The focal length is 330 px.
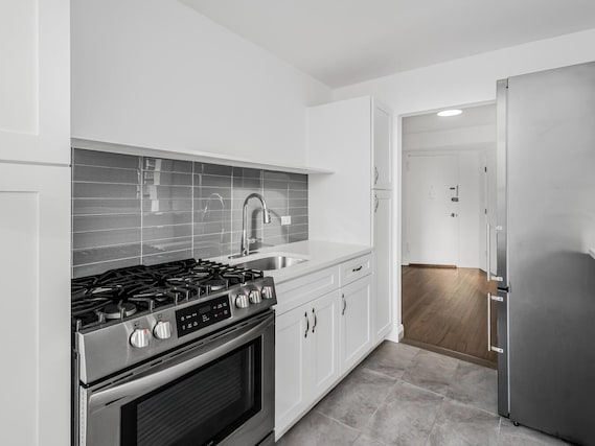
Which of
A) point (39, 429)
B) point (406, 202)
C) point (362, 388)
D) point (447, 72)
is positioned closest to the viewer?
point (39, 429)

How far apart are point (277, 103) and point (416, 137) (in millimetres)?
3557

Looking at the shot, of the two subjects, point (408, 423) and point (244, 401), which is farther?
point (408, 423)

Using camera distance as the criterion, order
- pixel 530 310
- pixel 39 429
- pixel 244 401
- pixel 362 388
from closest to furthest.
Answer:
pixel 39 429, pixel 244 401, pixel 530 310, pixel 362 388

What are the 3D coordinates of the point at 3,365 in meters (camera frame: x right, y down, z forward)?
(-0.69, 0.34, 0.77)

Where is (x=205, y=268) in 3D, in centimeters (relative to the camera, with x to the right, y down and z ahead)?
(-45, 23, 161)

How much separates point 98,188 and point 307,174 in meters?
1.74

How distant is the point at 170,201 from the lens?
181 centimetres

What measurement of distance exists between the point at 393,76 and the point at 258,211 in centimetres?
173

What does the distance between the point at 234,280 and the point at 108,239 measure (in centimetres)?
67

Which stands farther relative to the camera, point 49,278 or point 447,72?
point 447,72

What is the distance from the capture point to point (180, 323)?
109 cm

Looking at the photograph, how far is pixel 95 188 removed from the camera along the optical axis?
1.51 meters

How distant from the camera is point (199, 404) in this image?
1212mm

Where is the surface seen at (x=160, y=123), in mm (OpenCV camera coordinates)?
(-739, -535, 1764)

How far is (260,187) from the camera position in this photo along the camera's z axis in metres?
2.42

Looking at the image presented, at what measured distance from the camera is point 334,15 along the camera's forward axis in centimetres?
198

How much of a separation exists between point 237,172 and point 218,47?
0.79 m

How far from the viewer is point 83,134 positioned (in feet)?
4.76

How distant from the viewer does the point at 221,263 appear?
1811mm

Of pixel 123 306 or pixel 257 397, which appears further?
pixel 257 397

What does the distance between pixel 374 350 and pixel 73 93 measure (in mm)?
2679

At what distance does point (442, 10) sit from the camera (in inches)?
76.2
